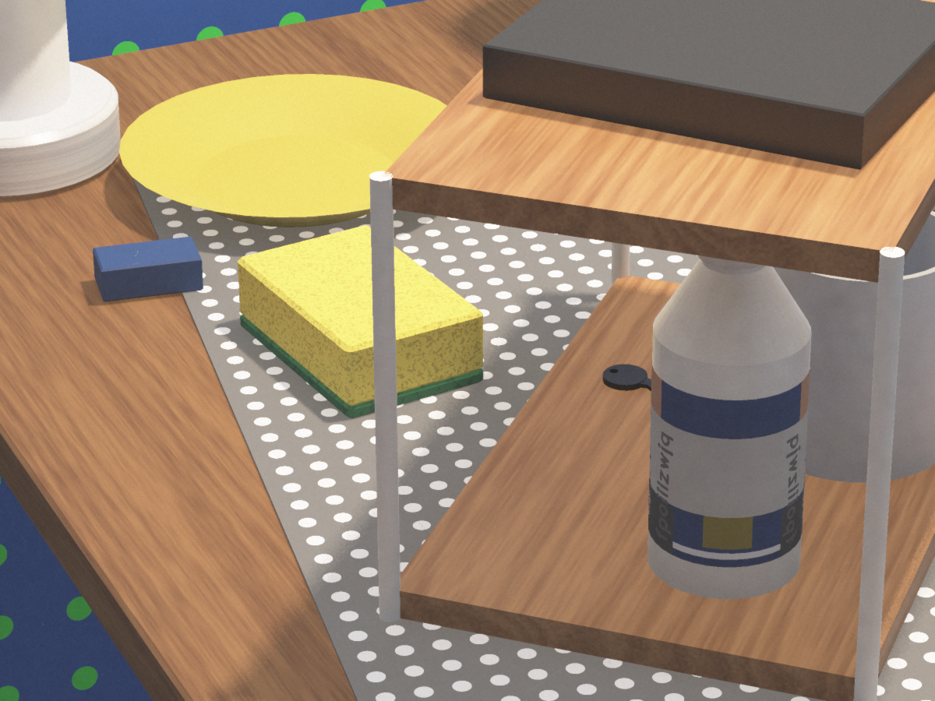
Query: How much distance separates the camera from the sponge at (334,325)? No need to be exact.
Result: approximately 5 ft
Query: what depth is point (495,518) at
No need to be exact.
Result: approximately 4 ft
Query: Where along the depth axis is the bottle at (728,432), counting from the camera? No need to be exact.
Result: approximately 4 ft
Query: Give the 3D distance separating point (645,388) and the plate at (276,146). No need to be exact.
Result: approximately 1 ft
